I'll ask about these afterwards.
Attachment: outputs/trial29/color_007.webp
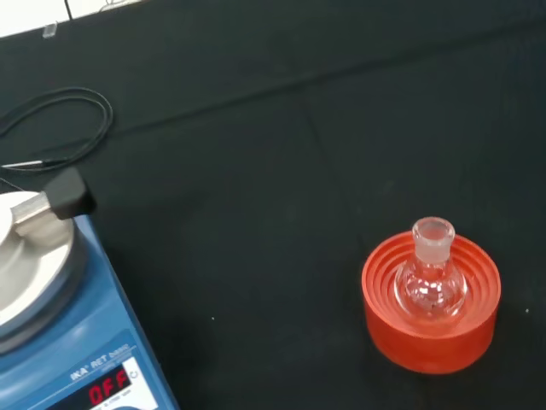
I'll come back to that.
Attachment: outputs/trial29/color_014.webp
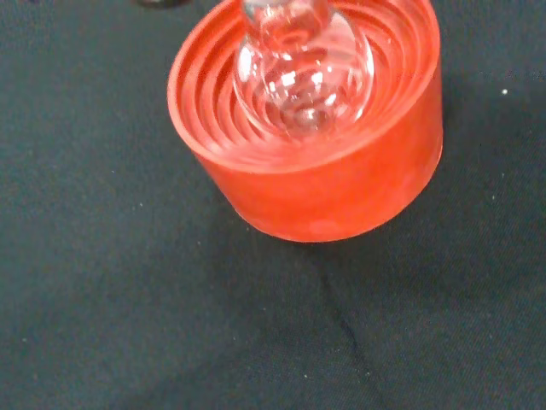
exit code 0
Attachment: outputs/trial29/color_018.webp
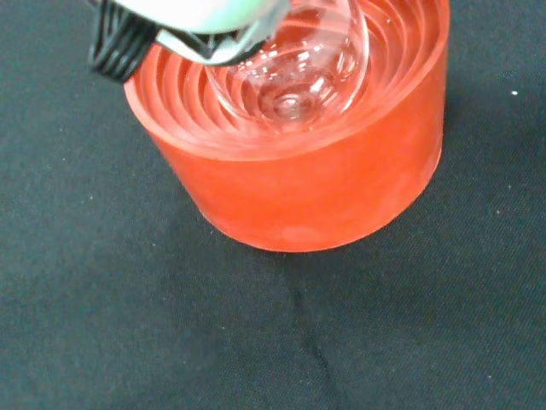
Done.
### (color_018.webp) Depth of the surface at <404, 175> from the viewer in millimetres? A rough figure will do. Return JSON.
{"result_mm": 150}

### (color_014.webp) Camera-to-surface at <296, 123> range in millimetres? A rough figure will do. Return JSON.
{"result_mm": 177}

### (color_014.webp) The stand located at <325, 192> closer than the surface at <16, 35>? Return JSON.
{"result": true}

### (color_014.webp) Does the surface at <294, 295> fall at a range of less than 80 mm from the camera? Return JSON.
{"result": false}

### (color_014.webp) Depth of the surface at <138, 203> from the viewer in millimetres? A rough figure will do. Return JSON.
{"result_mm": 229}

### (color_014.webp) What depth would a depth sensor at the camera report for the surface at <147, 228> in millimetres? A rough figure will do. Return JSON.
{"result_mm": 221}

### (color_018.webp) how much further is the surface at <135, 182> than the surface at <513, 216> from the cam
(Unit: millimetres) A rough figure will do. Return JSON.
{"result_mm": 38}

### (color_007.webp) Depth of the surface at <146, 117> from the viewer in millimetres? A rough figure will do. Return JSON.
{"result_mm": 646}

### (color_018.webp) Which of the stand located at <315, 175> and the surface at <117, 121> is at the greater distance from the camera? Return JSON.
{"result": "surface at <117, 121>"}

